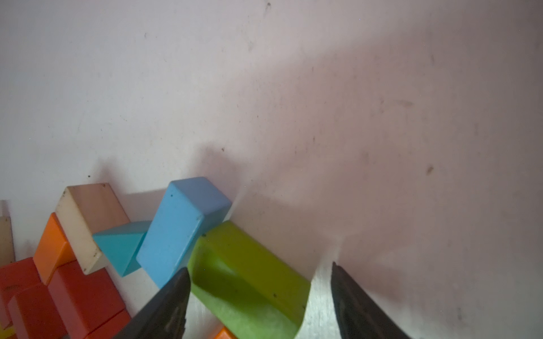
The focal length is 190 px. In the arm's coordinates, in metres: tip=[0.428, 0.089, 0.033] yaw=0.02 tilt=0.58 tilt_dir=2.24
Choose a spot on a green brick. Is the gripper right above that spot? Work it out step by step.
Green brick: pixel (250, 282)
Where the gripper would land: (264, 277)
Gap right in the image ≈ -0.005 m
Gap up in the image ≈ 0.000 m
Image right, in the arm's axes = (cos(yaw), sin(yaw)) = (cos(0.02), sin(0.02)) = (1.000, 0.020)
Image up, in the arm's axes = (-sin(yaw), cos(yaw)) = (-0.020, 1.000)
Move = gap right × image right + gap up × image up = -0.005 × (1.000, 0.020) + 0.000 × (-0.020, 1.000) = (-0.005, 0.000) m
New position = tip + move = (0.428, 0.089) + (-0.005, 0.000) = (0.423, 0.089) m
Length of the move = √((-0.005)² + 0.000²) = 0.005 m
Lined up (within 0.02 m)? 0.005 < 0.02, so yes
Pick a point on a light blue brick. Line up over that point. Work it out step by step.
Light blue brick: pixel (179, 231)
Where the gripper would land: (264, 277)
Gap right in the image ≈ -0.048 m
Gap up in the image ≈ 0.018 m
Image right, in the arm's axes = (cos(yaw), sin(yaw)) = (cos(0.02), sin(0.02)) = (1.000, 0.020)
Image up, in the arm's axes = (-sin(yaw), cos(yaw)) = (-0.020, 1.000)
Move = gap right × image right + gap up × image up = -0.048 × (1.000, 0.020) + 0.018 × (-0.020, 1.000) = (-0.048, 0.017) m
New position = tip + move = (0.428, 0.089) + (-0.048, 0.017) = (0.380, 0.106) m
Length of the move = √((-0.048)² + 0.017²) = 0.051 m
Lined up already (within 0.02 m)? 0.051 ≥ 0.02, so no
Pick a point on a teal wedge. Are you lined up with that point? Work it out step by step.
Teal wedge: pixel (121, 246)
Where the gripper would land: (264, 277)
Gap right in the image ≈ -0.098 m
Gap up in the image ≈ 0.002 m
Image right, in the arm's axes = (cos(yaw), sin(yaw)) = (cos(0.02), sin(0.02)) = (1.000, 0.020)
Image up, in the arm's axes = (-sin(yaw), cos(yaw)) = (-0.020, 1.000)
Move = gap right × image right + gap up × image up = -0.098 × (1.000, 0.020) + 0.002 × (-0.020, 1.000) = (-0.098, 0.000) m
New position = tip + move = (0.428, 0.089) + (-0.098, 0.000) = (0.330, 0.089) m
Length of the move = √((-0.098)² + 0.000²) = 0.098 m
Lined up (within 0.02 m)? 0.098 ≥ 0.02, so no
